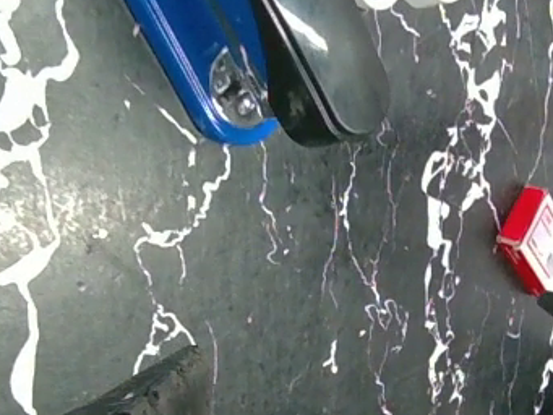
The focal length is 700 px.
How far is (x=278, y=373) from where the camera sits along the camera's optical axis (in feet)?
0.93

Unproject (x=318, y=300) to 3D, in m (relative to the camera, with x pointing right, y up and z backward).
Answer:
(0.018, -0.039, -0.291)

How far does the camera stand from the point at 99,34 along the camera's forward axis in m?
0.21

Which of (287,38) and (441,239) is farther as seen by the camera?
(441,239)

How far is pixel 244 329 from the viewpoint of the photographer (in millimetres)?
267

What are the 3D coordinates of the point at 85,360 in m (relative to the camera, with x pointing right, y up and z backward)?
(-0.059, -0.048, -0.227)

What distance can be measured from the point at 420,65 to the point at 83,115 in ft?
0.50

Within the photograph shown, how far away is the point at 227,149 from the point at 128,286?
0.06 m

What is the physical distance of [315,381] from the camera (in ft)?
0.98

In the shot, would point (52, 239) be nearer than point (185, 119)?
Yes

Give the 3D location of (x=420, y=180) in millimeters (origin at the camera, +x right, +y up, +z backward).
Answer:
(67, 12, -319)

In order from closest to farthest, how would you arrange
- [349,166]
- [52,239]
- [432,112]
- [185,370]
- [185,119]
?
[185,370], [52,239], [185,119], [349,166], [432,112]

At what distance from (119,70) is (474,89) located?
18.1cm

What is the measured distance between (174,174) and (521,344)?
27.9 centimetres

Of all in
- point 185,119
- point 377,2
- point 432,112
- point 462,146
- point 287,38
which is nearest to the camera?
point 287,38

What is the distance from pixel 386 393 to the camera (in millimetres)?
336

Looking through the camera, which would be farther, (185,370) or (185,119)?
(185,119)

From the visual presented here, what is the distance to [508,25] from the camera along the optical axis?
0.34m

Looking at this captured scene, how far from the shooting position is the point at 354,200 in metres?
0.29

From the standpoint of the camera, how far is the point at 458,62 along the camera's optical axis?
319 millimetres

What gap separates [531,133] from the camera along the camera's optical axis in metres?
0.38

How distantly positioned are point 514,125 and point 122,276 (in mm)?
227

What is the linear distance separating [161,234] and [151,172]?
2.0 centimetres
